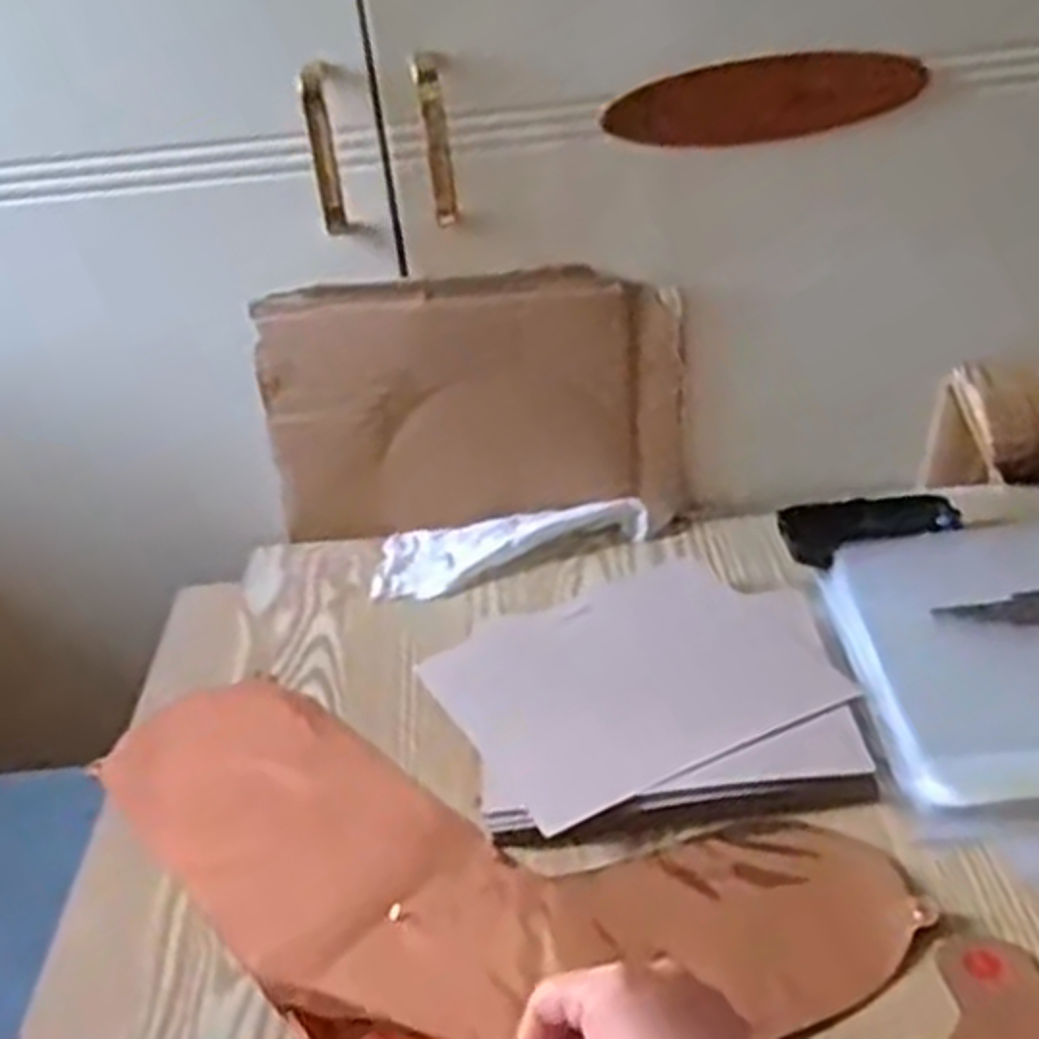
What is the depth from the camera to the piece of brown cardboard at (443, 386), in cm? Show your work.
Edges: (263, 409), (684, 389)
Physical size across the line of sight ≈ 28.6 cm
Apparent size = √((684 - 263)² + (409 - 389)²) = 421 px
Focal length ≈ 1290 px
Depth = focal length · physical size / apparent size = 1290 · 28.6 / 421 = 87.6 cm
